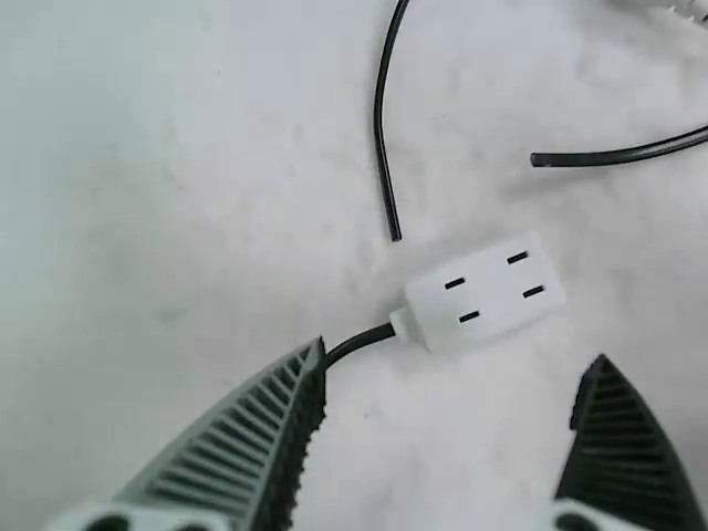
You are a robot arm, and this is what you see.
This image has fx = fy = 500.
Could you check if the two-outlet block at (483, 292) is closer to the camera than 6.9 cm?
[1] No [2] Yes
[1] No
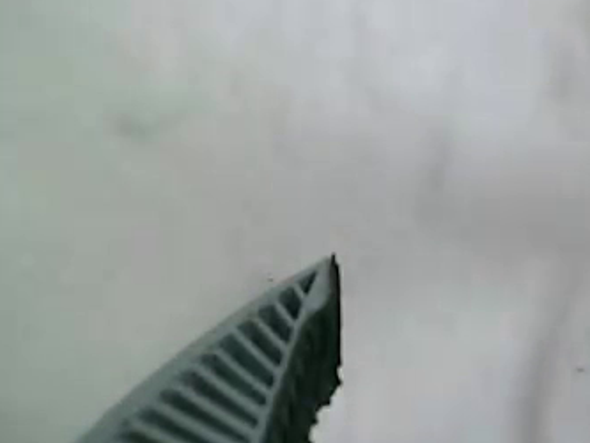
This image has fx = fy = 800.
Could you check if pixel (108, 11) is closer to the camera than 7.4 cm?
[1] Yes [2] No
[2] No
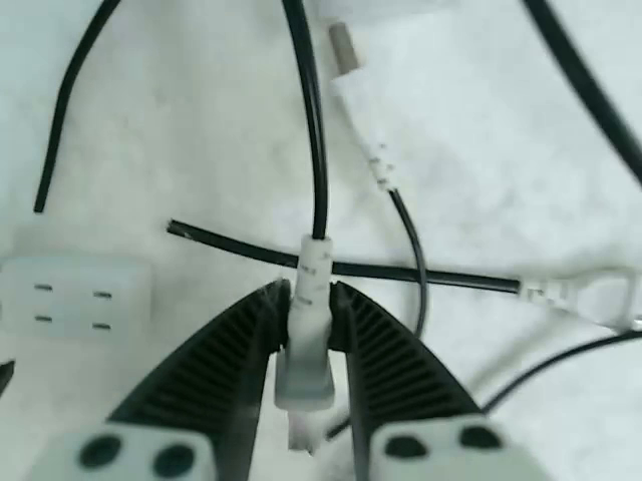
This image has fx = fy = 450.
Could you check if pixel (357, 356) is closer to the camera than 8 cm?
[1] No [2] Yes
[1] No
